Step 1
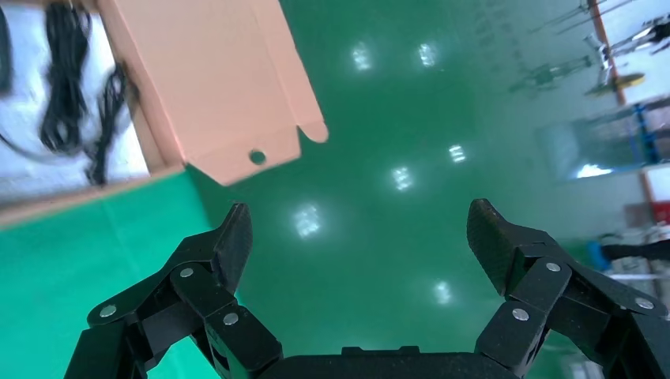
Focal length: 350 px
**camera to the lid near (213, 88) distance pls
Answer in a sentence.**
The distance from the camera to the lid near (213, 88) is 0.457 m.

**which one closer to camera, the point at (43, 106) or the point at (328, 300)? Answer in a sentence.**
In the comparison between the point at (43, 106) and the point at (328, 300), the closer to the camera is the point at (43, 106).

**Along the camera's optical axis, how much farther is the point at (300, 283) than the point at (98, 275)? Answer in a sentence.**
The range offset of the point at (300, 283) beyond the point at (98, 275) is 0.183 m.

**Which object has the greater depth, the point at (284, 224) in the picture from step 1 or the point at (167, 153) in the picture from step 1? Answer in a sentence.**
Looking at the point at (284, 224) in the picture from step 1 and the point at (167, 153) in the picture from step 1, the one further back is the point at (284, 224) in the picture from step 1.

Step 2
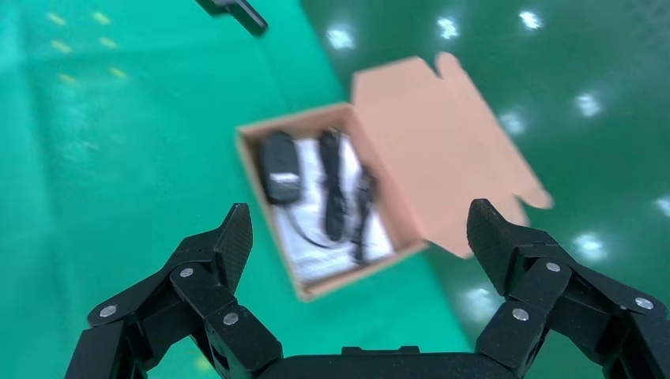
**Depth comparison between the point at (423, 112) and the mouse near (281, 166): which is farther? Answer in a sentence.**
Between the point at (423, 112) and the mouse near (281, 166), the greater distance from the camera belongs to the point at (423, 112).

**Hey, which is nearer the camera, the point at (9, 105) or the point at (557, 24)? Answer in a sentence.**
From the camera's viewpoint, the closer of the point at (9, 105) and the point at (557, 24) is the point at (9, 105).

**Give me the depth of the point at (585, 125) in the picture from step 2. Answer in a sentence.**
In camera coordinates, the point at (585, 125) in the picture from step 2 has a depth of 0.627 m.

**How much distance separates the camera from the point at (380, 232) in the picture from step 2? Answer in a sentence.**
By my estimate, the point at (380, 232) in the picture from step 2 is 0.518 m from the camera.

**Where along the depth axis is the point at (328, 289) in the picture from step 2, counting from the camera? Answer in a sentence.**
Looking through the camera, the point at (328, 289) in the picture from step 2 is about 0.441 m away.

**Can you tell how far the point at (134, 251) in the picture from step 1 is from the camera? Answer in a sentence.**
The camera is separated from the point at (134, 251) in the picture from step 1 by 0.411 m.

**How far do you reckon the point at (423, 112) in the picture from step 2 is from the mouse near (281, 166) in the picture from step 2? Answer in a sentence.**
The vector from the point at (423, 112) in the picture from step 2 to the mouse near (281, 166) in the picture from step 2 has a length of 0.267 m.

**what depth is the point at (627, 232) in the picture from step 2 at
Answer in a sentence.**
The depth of the point at (627, 232) in the picture from step 2 is 0.570 m.

